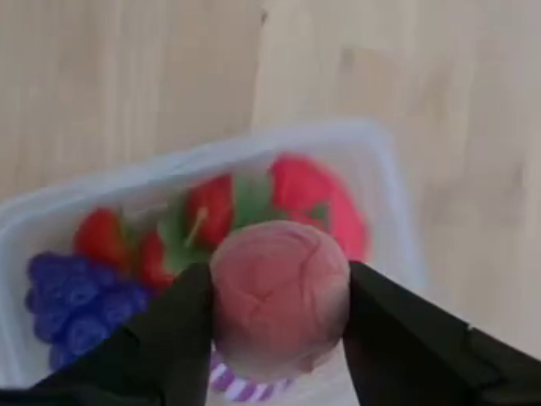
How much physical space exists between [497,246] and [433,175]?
0.224 feet

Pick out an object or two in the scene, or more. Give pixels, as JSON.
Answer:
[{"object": "clear box", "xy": [19, 247]}]

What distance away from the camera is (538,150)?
0.342 metres

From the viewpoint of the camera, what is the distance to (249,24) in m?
0.247

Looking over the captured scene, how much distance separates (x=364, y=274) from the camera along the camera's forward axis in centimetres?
9.9

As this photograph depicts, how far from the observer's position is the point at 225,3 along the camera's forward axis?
0.791ft

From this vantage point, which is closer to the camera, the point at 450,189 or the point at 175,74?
the point at 175,74

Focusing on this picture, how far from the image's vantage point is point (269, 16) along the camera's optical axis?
9.92 inches

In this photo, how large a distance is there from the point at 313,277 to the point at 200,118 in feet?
0.525

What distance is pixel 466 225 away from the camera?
1.037 feet

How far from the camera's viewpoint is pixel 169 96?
0.756 ft

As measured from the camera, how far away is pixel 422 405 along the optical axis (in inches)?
2.81

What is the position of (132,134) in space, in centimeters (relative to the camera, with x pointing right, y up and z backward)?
(-6.2, 3.1, -22.3)

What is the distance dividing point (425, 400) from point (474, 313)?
27.5cm

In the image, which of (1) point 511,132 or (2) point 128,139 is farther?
(1) point 511,132

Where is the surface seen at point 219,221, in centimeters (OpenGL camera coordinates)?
(-2.1, -0.7, -20.5)

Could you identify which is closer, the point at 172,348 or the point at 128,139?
the point at 172,348

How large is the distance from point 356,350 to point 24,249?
13.3cm
